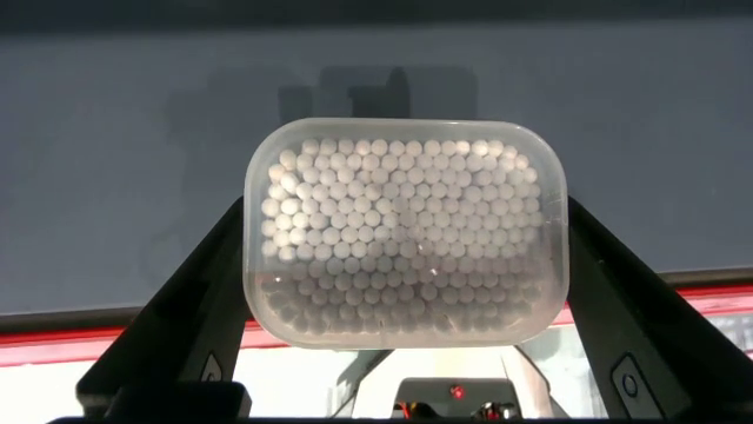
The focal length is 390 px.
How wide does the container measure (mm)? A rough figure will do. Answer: 61 mm
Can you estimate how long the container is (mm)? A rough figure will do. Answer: 89 mm
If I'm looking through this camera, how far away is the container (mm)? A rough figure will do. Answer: 106 mm
